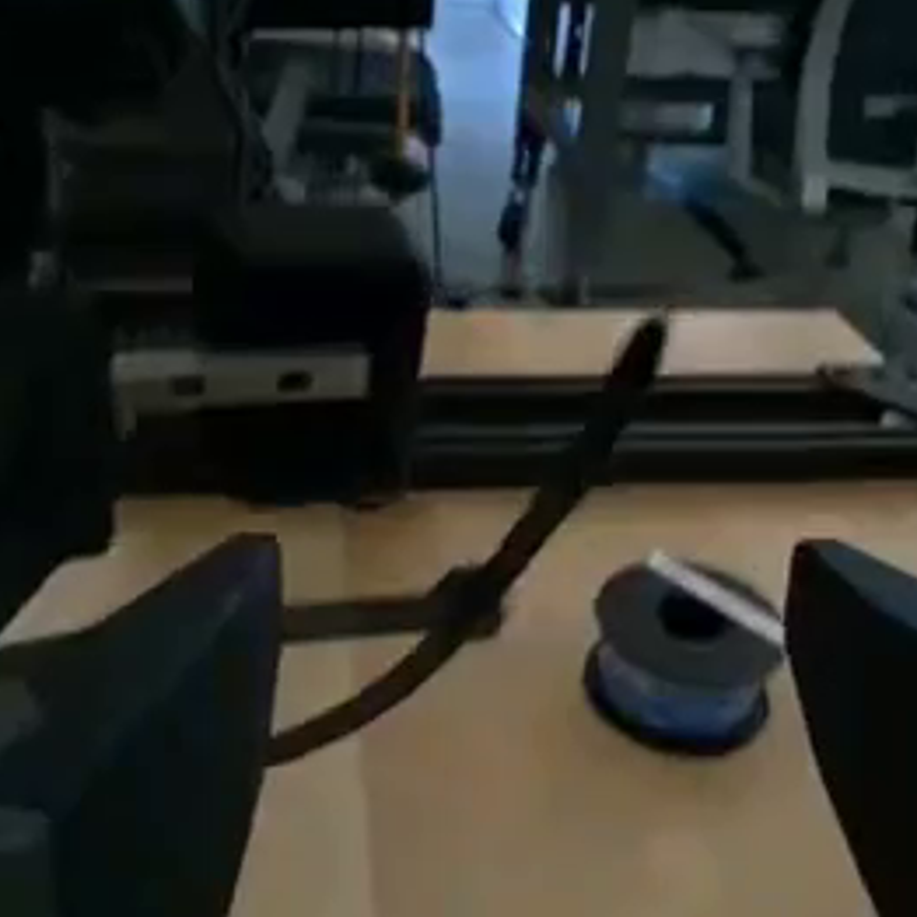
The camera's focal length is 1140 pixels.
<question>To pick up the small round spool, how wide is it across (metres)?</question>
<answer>0.07 metres</answer>
